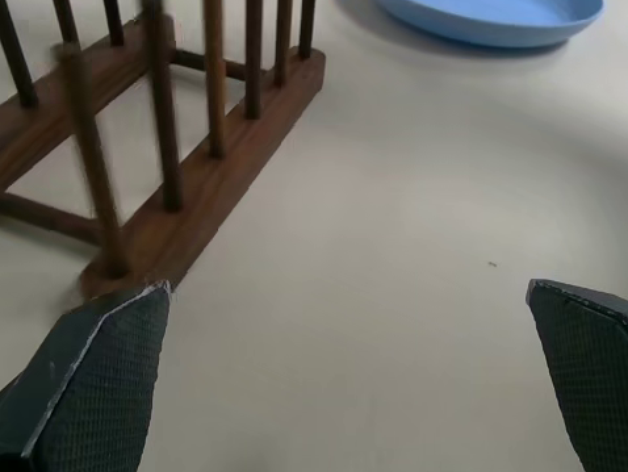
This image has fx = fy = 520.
The distance from the camera to point column 544, row 9 is 43.8 centimetres.
In this image, the depth of point column 227, row 129 is roughly 24.7 centimetres.
From the lens, point column 150, row 241 is about 19.2 centimetres away.
Point column 49, row 162 appears at a camera distance of 24.7 centimetres.
By my estimate, point column 79, row 233 is 20.3 centimetres from the camera.
Point column 139, row 343 appears at a camera distance of 8.5 centimetres.
